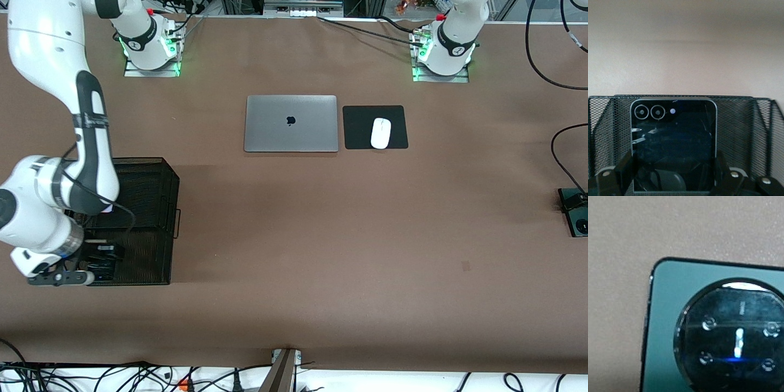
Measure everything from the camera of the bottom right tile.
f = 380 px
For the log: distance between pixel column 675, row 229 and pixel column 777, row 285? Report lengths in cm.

My estimate is 4.8 cm.

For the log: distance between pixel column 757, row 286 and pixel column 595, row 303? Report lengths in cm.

My estimate is 6.6 cm.

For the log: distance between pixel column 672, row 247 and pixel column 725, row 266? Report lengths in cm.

My estimate is 2.7 cm.

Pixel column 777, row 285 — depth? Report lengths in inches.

I'd say 5.4 in.

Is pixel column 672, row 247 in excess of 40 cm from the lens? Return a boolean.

false

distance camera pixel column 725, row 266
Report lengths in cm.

It's 14.2 cm away.

